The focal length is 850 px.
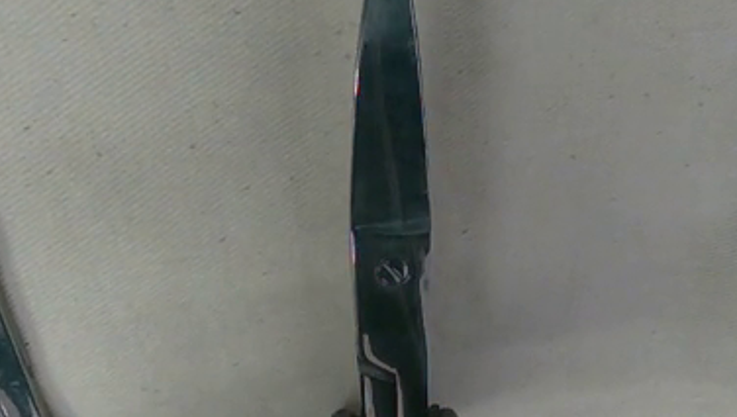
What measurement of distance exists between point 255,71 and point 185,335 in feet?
0.139

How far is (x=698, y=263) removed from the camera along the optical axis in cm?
14.5

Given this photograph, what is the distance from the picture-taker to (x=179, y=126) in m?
0.115

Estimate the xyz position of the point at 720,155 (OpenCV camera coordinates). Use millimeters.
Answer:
(57, -8, 135)

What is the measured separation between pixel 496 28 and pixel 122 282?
0.209 ft

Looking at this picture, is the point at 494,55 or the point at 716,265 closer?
the point at 494,55

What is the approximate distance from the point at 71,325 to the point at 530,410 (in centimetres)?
8.1

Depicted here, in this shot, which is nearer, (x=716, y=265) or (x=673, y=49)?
(x=673, y=49)

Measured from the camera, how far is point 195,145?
0.116m

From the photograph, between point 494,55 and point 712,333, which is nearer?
point 494,55

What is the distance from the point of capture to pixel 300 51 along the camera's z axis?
114 mm

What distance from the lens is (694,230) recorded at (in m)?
0.142

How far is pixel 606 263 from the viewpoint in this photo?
0.462ft

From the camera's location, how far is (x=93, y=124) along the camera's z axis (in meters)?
0.112

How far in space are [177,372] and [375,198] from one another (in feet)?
0.146

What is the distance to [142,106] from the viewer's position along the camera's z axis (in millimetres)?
113

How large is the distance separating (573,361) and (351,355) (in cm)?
4.2

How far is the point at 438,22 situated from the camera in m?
0.116

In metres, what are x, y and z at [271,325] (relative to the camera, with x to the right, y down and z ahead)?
(-0.015, 0.019, 0.132)

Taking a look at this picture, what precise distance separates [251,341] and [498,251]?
0.136 ft

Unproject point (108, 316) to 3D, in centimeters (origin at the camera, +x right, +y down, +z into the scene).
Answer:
(-3.8, 1.6, 12.5)
